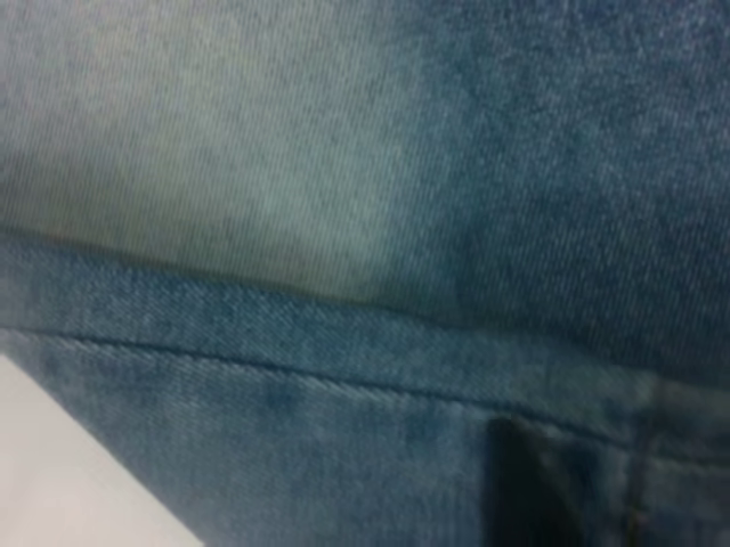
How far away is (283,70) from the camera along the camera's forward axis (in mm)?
151

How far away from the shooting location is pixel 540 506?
0.09 metres

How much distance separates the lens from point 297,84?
0.15 metres

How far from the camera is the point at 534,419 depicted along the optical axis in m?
0.14

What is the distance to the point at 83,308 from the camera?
166 mm

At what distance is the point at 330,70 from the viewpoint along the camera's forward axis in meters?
0.15

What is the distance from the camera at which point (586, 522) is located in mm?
140

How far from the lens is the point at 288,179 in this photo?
154mm
